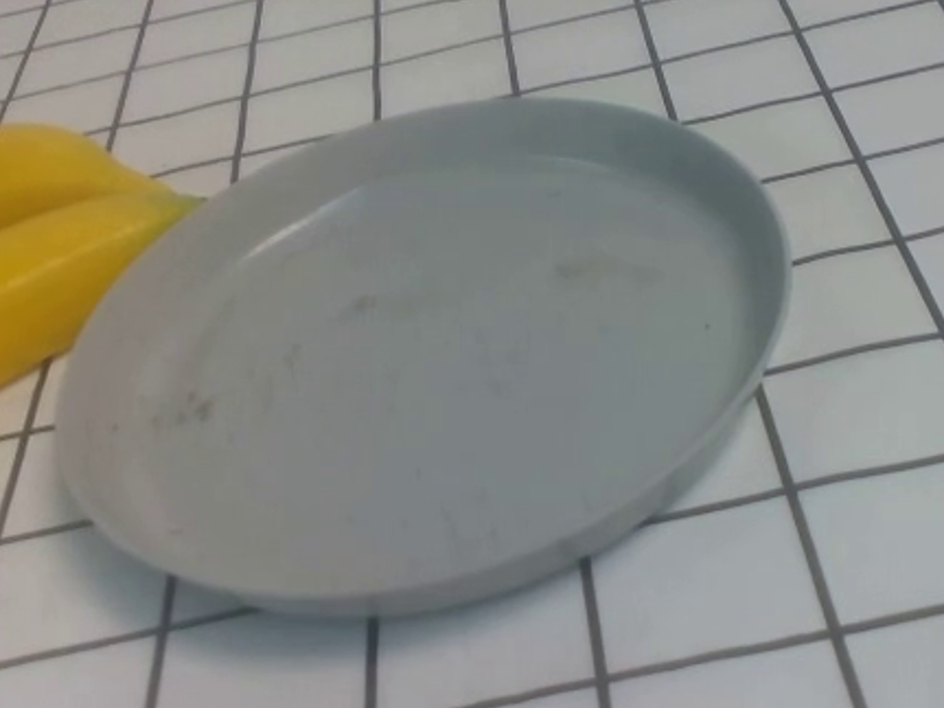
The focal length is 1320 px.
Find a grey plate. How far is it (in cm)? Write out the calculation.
Location: (428, 351)
Endpoints: (63, 474), (787, 251)
Apparent size = sqrt((787 - 63)^2 + (474 - 251)^2) = 758 px
Real size ≈ 18.8 cm
Depth = focal length * real size / apparent size = 1320 * 18.8 / 758 = 32.7 cm
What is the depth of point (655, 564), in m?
0.29
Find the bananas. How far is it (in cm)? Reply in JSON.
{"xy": [22, 255], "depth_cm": 37.5}
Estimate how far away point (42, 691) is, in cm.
30.1
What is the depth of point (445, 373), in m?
0.35
